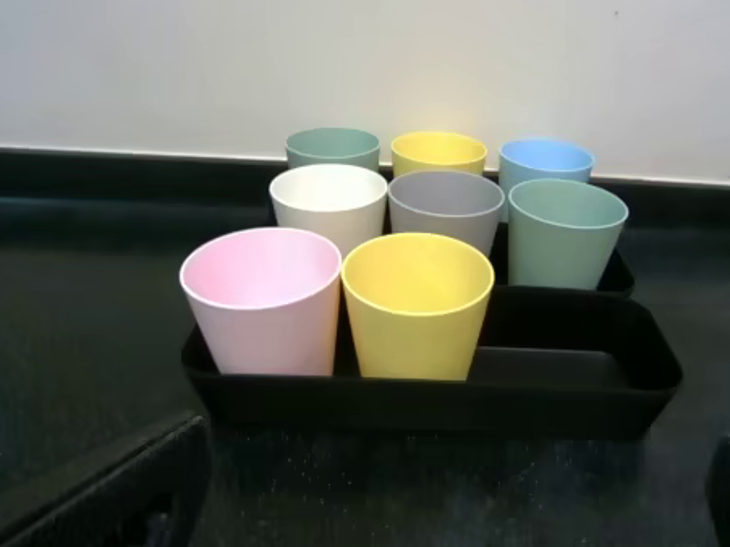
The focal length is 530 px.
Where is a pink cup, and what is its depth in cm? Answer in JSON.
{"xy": [261, 274], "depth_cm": 28.9}
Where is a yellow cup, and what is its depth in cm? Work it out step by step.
Location: (416, 274)
Endpoints: (414, 378), (419, 233)
Size in the image = sqrt((419 - 414)**2 + (378 - 233)**2) = 145 px
Actual size ~ 7.8 cm
Distance from the camera = focal length * actual size / size in the image = 530 * 7.8 / 145 = 28.5 cm
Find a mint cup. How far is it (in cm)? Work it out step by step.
Location: (557, 227)
Endpoints: (510, 230), (616, 236)
Size in the image = sqrt((616 - 510)**2 + (236 - 230)**2) = 106 px
Actual size ~ 6.5 cm
Distance from the camera = focal length * actual size / size in the image = 530 * 6.5 / 106 = 32.5 cm
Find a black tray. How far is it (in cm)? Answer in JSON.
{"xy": [560, 347], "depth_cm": 33.8}
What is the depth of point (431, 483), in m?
0.254
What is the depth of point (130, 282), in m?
0.389
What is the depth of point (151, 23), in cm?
41.1
